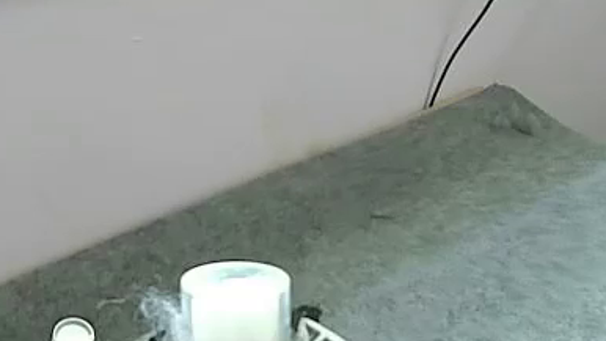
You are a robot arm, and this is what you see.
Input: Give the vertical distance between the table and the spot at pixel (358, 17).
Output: Its height is 11.9 cm.
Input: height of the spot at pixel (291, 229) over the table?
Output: Its height is 0.0 cm.
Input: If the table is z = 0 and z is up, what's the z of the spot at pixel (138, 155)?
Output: Its height is 6.6 cm.
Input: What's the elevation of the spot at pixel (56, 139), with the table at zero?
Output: Its height is 10.2 cm.
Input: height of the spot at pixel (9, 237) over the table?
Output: It's 3.8 cm up.
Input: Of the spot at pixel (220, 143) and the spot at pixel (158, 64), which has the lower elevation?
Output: The spot at pixel (220, 143) is lower.
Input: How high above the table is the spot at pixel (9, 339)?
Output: Its height is 0.0 cm.
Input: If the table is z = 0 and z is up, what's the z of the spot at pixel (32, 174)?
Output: It's 8.2 cm up.
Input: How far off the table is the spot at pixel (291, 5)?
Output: It's 14.6 cm up.
